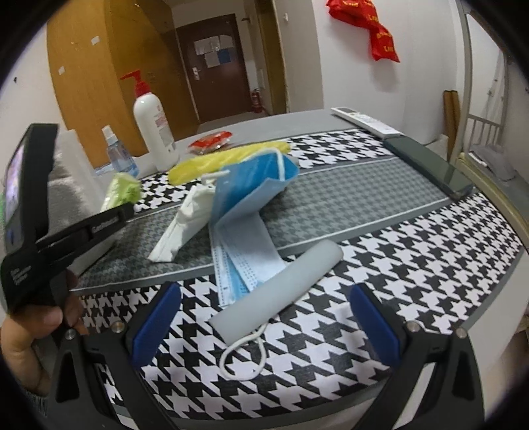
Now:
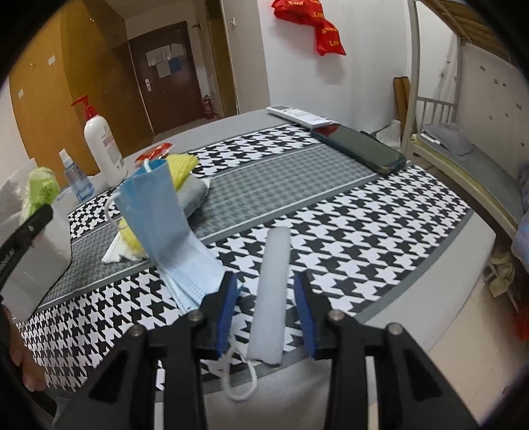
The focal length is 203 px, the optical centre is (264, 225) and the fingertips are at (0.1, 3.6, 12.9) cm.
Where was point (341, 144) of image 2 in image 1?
[415, 160]
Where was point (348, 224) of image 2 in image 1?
[429, 251]
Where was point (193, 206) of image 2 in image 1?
[268, 207]
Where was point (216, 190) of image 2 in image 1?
[290, 192]
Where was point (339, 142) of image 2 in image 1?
[413, 157]
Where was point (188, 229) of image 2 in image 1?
[266, 234]
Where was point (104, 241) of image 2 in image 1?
[149, 232]
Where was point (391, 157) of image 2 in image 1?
[462, 182]
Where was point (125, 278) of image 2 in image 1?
[177, 282]
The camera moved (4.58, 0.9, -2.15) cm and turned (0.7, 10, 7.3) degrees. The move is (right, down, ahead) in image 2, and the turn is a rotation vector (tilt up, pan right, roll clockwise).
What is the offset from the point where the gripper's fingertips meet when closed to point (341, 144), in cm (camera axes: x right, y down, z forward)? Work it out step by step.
Match in image 1: (415, 160)
Lens distortion: too large to triangulate
Depth by eye ≈ 27.8 cm
Right of the camera ≈ 11.8 cm
Down from the camera ≈ -12.4 cm
From the fingertips = (right, down, depth) − fingertips = (11.8, -12.4, 27.8) − (0.1, 3.6, 12.9) = (11.7, -16.0, 14.9) cm
Between the fingers? no
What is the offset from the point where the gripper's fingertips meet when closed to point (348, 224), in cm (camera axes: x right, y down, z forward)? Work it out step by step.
Match in image 1: (429, 251)
Lens distortion: too large to triangulate
Depth by eye ≈ 18.5 cm
Right of the camera ≈ 8.1 cm
Down from the camera ≈ -0.1 cm
From the fingertips = (right, down, depth) − fingertips = (8.1, -0.1, 18.5) − (0.1, 3.6, 12.9) = (8.0, -3.7, 5.6) cm
Between the fingers? no
